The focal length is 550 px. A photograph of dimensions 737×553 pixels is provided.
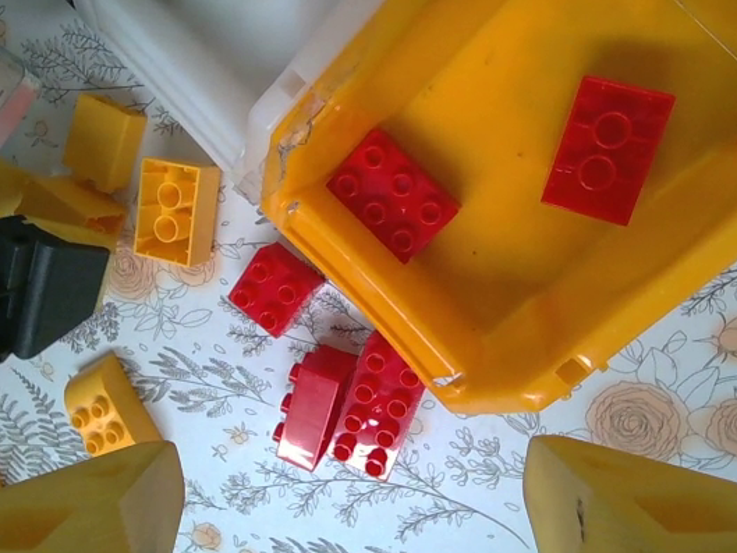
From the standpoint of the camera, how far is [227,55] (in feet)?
0.819

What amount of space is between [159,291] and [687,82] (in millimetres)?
261

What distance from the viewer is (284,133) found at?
0.170m

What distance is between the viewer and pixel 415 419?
26.6 cm

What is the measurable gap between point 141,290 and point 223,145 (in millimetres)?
114

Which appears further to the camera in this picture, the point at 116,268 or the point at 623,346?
the point at 116,268

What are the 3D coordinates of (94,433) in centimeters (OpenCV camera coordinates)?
(-15.1, 8.6, 29.4)

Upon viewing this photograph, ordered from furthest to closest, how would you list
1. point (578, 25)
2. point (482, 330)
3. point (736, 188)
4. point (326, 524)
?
point (326, 524) → point (482, 330) → point (578, 25) → point (736, 188)

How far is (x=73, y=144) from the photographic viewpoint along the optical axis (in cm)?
26.5

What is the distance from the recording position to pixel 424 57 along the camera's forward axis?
0.196 meters

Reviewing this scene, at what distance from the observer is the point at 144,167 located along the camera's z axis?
24.9 centimetres

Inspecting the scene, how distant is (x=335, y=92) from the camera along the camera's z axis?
6.50 inches

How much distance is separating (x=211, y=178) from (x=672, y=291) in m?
0.195

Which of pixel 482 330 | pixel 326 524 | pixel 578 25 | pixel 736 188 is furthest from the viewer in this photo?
pixel 326 524

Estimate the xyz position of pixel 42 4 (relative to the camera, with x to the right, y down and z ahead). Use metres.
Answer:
(-0.172, -0.143, 0.271)

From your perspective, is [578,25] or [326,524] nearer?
[578,25]

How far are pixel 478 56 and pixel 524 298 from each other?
0.104m

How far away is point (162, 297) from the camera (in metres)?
0.288

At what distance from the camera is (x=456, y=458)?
0.265m

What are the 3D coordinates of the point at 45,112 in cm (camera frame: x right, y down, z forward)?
(-17.6, -8.9, 28.4)

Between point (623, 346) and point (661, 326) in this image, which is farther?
point (661, 326)

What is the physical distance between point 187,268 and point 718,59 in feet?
0.823

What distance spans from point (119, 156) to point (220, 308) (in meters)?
0.091
